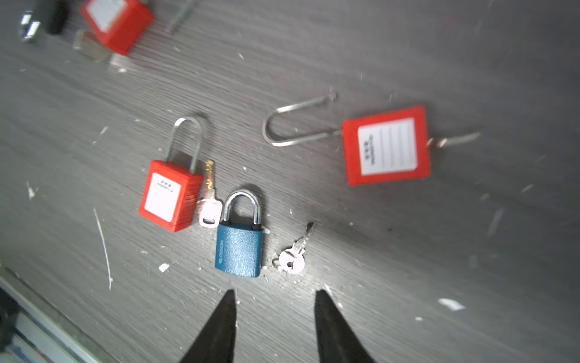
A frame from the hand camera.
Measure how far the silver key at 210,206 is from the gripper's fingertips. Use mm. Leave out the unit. 103
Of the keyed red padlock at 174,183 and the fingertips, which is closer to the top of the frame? the keyed red padlock at 174,183
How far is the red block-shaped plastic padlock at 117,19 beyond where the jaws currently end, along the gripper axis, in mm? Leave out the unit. 145
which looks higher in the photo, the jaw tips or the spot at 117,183 the spot at 117,183
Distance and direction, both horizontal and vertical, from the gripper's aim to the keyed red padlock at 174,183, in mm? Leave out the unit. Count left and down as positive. (79, -15)
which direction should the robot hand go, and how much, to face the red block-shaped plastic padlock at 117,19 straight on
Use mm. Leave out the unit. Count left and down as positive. (127, -125)
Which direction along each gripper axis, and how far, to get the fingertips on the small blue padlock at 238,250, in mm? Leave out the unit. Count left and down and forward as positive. (28, 26, 56)
